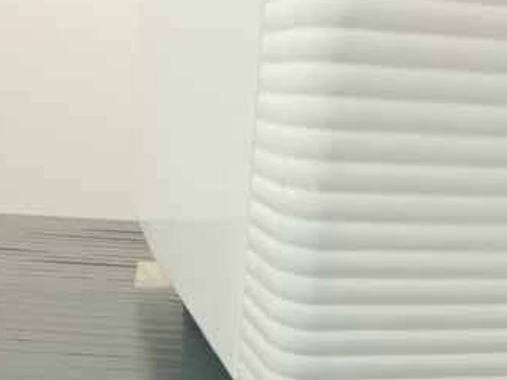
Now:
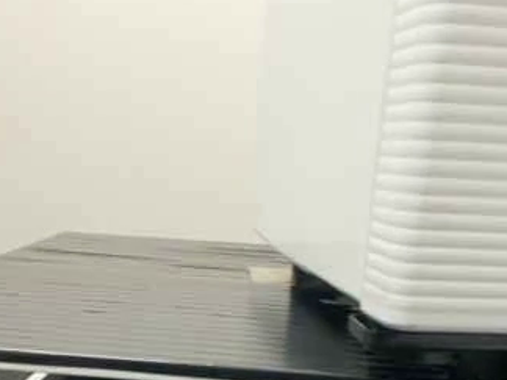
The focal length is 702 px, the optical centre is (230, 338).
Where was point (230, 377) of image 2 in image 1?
out of view
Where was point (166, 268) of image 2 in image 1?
[36, 266]
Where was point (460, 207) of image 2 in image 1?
[376, 267]
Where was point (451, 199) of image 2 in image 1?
[361, 256]
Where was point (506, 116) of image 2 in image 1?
[448, 122]
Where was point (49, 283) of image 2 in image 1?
out of view
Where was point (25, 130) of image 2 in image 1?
out of view
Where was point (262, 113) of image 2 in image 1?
[143, 74]
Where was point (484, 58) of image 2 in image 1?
[412, 23]
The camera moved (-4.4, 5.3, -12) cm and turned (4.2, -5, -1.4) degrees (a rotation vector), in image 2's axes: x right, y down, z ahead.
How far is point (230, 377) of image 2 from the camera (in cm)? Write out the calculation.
Match in image 1: out of view, so can't triangulate
Depth ≈ 39.9 cm
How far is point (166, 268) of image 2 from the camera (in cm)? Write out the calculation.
Match in image 1: (36, 266)
Lens distortion: small
Corrected for the turn = (36, 266) rotated by (-4.2, 5, 1.4) degrees = (102, 315)
Disparity in x = 102 − 166 = -64 px
Pixels from centre = 102 − 230 = -128 px
Depth = (focal length × move right − pixels from centre × move ahead) / disparity = (702 × (-4.4) − (-128) × (-12)) / (-64) = (-3088.8 − 1536) / (-64) = -4624.8 / (-64) = 72.3 cm
